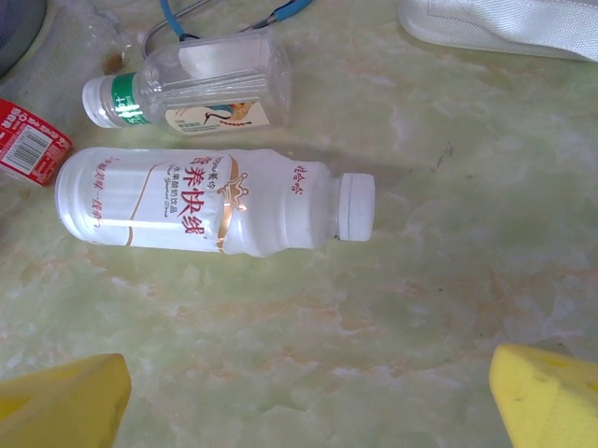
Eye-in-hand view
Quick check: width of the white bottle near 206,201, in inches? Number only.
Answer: 2.4
